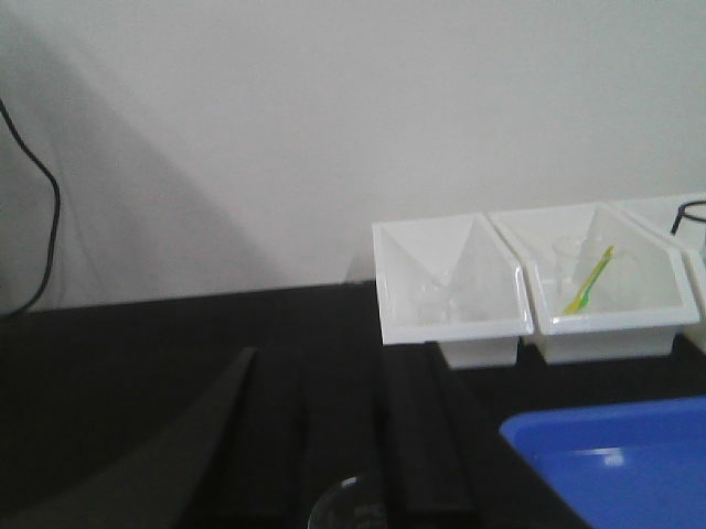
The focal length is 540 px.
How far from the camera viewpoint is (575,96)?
0.750 metres

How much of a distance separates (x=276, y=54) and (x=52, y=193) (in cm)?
39.9

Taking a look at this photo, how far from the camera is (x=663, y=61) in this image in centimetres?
73.2

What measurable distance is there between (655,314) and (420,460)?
0.560 meters

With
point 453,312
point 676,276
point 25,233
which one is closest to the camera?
point 676,276

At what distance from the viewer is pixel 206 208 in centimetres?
82.3

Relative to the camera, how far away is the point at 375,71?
0.750 metres

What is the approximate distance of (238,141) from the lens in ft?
2.586

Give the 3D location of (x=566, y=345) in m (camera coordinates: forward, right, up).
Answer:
(0.573, 0.237, -0.110)

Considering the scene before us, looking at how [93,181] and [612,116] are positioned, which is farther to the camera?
[93,181]

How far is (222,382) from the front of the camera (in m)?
0.096

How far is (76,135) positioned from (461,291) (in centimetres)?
59.1

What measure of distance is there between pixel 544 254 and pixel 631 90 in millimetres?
252

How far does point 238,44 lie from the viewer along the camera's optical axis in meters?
0.746

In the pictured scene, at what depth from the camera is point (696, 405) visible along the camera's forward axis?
0.460 meters

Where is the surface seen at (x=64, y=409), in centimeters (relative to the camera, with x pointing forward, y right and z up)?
(62.3, -31.5, -19.3)

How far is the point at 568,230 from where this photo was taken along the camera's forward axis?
29.23 inches

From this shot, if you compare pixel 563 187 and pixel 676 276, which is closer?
pixel 676 276

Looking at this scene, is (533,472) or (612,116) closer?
(533,472)

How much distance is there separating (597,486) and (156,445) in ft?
1.480

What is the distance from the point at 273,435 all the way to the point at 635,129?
822 millimetres

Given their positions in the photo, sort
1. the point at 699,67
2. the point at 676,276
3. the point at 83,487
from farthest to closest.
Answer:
the point at 699,67, the point at 676,276, the point at 83,487

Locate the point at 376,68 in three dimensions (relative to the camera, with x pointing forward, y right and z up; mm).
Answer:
(750, 50, 238)
